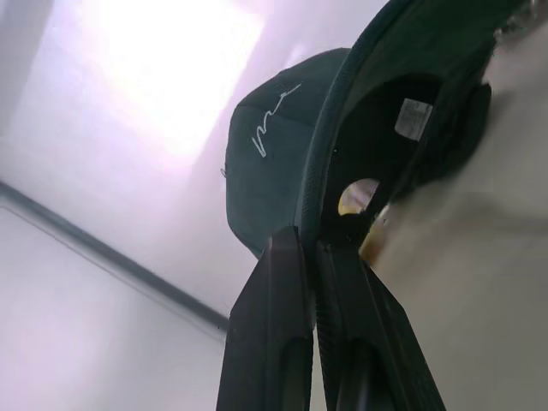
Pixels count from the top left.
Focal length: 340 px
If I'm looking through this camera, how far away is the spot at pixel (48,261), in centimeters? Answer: 98.2 cm from the camera.
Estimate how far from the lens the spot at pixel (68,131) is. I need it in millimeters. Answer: Approximately 942 mm.
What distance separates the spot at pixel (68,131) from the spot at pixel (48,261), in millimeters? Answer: Approximately 388 mm.
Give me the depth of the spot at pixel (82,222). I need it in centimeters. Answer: Close to 105.2 cm.
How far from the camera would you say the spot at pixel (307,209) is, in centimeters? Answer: Somewhere near 8.8 cm.
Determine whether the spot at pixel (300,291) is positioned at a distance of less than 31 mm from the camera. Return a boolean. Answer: false
